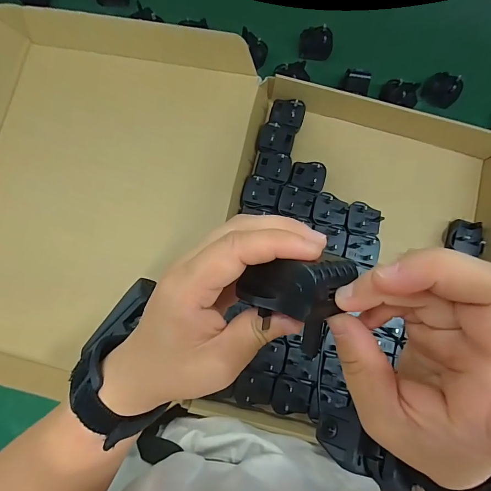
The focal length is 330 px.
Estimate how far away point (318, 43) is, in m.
0.520
